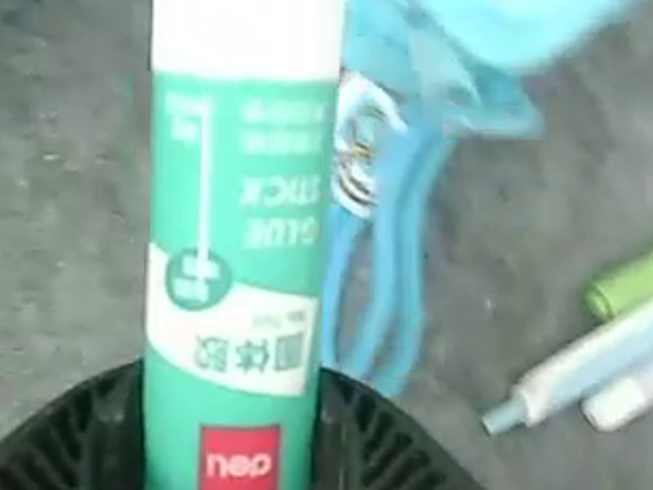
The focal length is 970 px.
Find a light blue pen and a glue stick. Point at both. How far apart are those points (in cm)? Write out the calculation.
Light blue pen: at (602, 355), depth ≈ 26.6 cm
Glue stick: at (243, 16), depth ≈ 10.6 cm
Difference in the image plane ≈ 10.7 cm
Depth difference = 26.6 - 10.6 = 16.0 cm
Straight-line distance = √(difference in the image plane² + depth difference²) = √(10.7² + 16.0²) = 19.2 cm
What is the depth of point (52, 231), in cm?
25.2
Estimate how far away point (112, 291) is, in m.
0.25
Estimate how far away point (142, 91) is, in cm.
25.4
